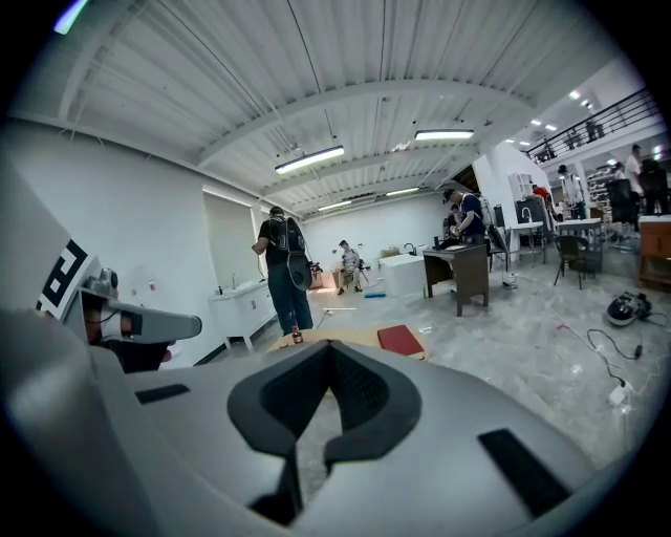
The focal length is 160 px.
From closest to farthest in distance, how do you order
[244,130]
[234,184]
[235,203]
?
[244,130] < [234,184] < [235,203]

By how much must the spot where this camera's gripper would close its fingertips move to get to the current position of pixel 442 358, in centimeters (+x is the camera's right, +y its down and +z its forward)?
(91.2, 72.1, 94.3)

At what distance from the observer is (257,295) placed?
2316mm

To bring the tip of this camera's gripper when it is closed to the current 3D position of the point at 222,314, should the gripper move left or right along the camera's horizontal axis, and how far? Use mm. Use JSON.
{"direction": "left", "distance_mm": 1547}

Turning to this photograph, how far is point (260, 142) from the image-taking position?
1.98 meters

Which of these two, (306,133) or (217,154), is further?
(306,133)

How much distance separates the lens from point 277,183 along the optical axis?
11.456 feet

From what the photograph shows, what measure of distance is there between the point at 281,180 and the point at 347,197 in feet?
7.56

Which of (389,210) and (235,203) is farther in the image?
(389,210)

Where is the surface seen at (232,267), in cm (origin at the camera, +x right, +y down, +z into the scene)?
(-194.3, 6.3, 274.4)

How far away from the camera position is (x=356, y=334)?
1.01m

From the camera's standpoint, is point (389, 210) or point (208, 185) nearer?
point (208, 185)

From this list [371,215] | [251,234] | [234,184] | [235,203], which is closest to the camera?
[234,184]

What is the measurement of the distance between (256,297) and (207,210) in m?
1.79

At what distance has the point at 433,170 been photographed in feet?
12.38

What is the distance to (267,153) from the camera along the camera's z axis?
2.31m

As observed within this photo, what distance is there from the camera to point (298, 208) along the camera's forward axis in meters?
5.21

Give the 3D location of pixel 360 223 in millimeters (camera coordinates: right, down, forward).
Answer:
(895, -1379, 5223)

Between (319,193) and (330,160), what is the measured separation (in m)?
1.78

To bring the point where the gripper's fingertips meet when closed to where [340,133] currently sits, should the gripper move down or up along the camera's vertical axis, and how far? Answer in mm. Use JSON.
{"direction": "up", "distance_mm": 2240}

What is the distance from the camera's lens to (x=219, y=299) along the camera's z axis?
186.9cm

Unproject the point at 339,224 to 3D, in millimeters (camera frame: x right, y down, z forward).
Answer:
(190, -1367, 5351)

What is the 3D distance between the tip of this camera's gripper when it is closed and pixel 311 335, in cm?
113.7

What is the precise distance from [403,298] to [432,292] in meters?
0.50

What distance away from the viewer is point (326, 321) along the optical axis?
240.2 cm

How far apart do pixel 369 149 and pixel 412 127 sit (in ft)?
3.14

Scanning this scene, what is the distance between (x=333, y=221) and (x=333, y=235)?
0.47 metres
